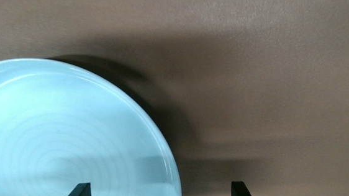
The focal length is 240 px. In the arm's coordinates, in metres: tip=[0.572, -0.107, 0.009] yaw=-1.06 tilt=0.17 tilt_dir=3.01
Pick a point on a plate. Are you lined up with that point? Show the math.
Plate: at (58, 154)
Where the gripper would land: (163, 180)
Error right in the picture ≈ -0.080 m
Error up in the picture ≈ 0.014 m
Picture right, in the arm's axes = (cos(yaw), sin(yaw)) = (cos(-1.06), sin(-1.06)) = (0.489, -0.872)
Picture up, in the arm's axes = (-sin(yaw), cos(yaw)) = (0.872, 0.489)
Move = error right × picture right + error up × picture up = -0.080 × (0.489, -0.872) + 0.014 × (0.872, 0.489) = (-0.027, 0.077) m
Goal = tip + move = (0.572, -0.107) + (-0.027, 0.077) = (0.545, -0.030) m
Length of the move = √((-0.027)² + 0.077²) = 0.082 m
Lined up (within 0.02 m)? 0.082 ≥ 0.02, so no
